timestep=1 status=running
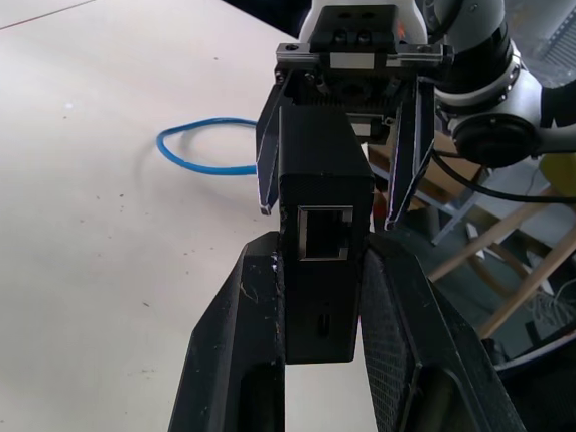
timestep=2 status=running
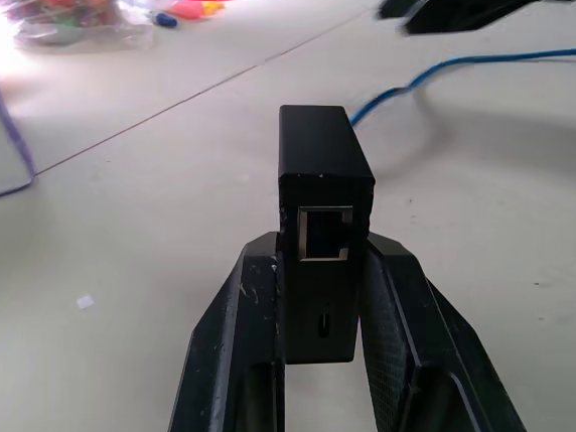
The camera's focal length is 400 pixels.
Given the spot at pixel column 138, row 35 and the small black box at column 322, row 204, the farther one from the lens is the spot at pixel column 138, row 35.
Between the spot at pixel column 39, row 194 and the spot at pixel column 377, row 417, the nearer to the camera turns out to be the spot at pixel column 377, row 417.
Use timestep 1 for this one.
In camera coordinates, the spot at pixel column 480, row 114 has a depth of 293 millimetres.
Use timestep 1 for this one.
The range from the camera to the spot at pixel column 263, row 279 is 74 millimetres.
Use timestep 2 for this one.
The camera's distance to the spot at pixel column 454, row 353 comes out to 61 millimetres.
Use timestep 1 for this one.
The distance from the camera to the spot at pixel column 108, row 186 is 254 millimetres.
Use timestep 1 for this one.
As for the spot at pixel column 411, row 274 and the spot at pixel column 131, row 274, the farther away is the spot at pixel column 131, row 274.
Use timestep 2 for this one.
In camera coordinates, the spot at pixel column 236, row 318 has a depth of 65 millimetres.
